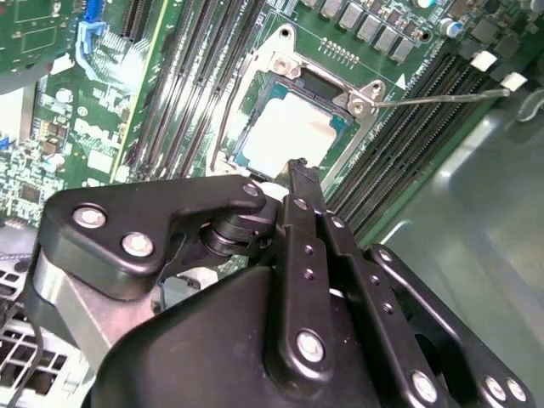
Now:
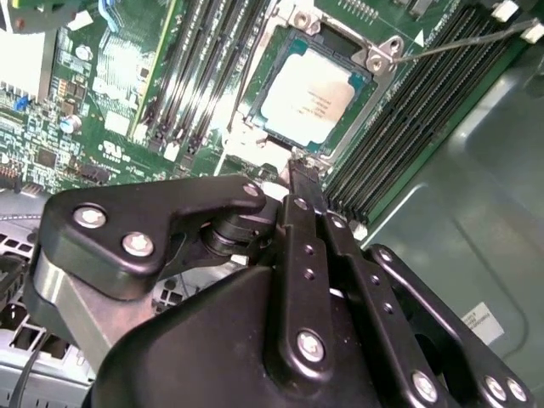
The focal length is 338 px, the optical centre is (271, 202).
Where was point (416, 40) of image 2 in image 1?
[397, 83]
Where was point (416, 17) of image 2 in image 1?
[396, 62]
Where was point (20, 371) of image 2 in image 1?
out of view
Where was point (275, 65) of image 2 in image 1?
[257, 108]
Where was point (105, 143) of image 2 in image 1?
[89, 180]
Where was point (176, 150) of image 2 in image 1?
hidden
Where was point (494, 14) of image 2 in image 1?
[473, 63]
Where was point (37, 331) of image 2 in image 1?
[22, 367]
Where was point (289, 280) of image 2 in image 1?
on the gripper
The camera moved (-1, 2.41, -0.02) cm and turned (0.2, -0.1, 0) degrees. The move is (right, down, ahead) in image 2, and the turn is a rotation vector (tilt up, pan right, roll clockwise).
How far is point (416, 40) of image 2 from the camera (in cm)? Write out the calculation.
Match in image 1: (397, 83)
Lens distortion: small
Without the rotation = (397, 83) rotated by (-0.2, 0.1, 0) degrees = (398, 84)
Shift in y = 84 - 40 = 44 px
Pixels from centre = 84 - 202 = -118 px
Depth = (focal length * move down - pixels from centre * move ahead) / shift = (338 * 2.41 - (-118) * (-0.02)) / 44 = (814.58 - 2.36) / 44 = 812.22 / 44 = 18.5 cm
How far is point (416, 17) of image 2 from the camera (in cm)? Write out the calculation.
Match in image 1: (396, 62)
Lens distortion: small
Without the rotation = (396, 62) rotated by (-0.2, 0.1, 0) degrees = (396, 63)
Shift in y = 63 - 17 = 46 px
Pixels from centre = 63 - 202 = -139 px
Depth = (focal length * move down - pixels from centre * move ahead) / shift = (338 * 2.41 - (-139) * (-0.02)) / 46 = (814.58 - 2.78) / 46 = 811.8 / 46 = 17.6 cm
